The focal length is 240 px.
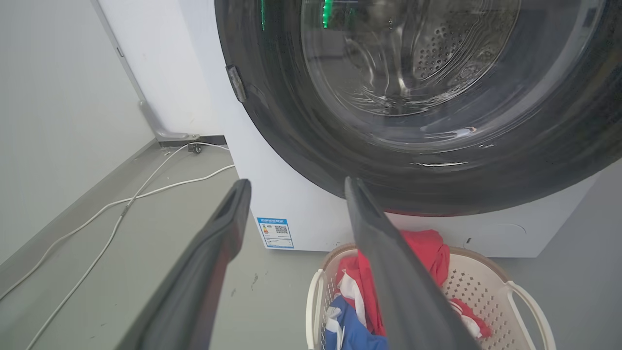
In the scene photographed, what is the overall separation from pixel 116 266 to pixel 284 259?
482 millimetres

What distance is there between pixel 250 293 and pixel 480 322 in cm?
45.0

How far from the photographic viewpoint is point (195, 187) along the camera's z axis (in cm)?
89.6

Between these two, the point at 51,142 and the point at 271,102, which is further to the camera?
the point at 51,142

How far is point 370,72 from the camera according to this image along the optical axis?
34.8 centimetres

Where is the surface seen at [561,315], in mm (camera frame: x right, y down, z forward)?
(483, 281, 418)

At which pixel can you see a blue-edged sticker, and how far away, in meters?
(275, 232), 0.546 meters

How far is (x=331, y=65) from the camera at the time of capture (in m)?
0.338

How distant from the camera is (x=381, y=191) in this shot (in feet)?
1.222

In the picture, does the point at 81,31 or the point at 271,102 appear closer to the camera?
the point at 271,102

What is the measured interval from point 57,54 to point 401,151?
41.78 inches

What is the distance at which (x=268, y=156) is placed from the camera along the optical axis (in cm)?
41.8

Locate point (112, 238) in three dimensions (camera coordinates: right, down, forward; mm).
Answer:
(-623, 221, 737)

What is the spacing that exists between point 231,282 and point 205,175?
1.677 ft

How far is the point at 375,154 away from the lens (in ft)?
1.171

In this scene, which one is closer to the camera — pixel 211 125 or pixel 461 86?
pixel 461 86

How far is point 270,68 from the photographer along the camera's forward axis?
0.992 feet

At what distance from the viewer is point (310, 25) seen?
0.996ft
